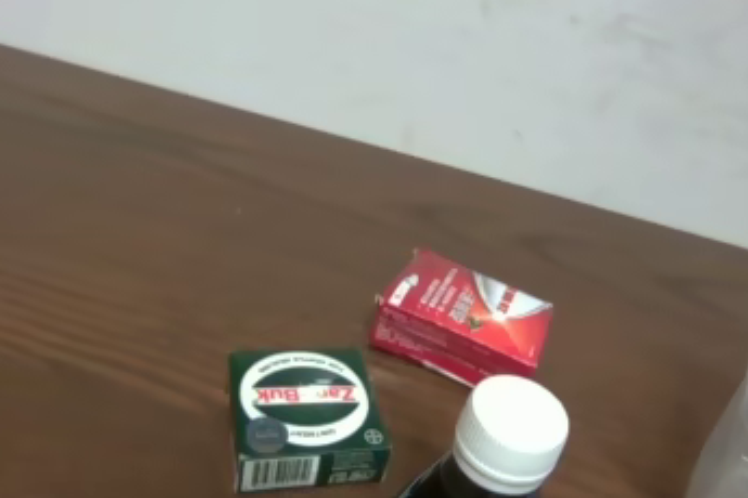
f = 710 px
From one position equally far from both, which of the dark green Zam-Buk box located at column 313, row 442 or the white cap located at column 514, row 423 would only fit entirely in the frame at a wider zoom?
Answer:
The dark green Zam-Buk box
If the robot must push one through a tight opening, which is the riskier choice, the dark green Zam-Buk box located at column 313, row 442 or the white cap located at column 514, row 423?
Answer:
The dark green Zam-Buk box
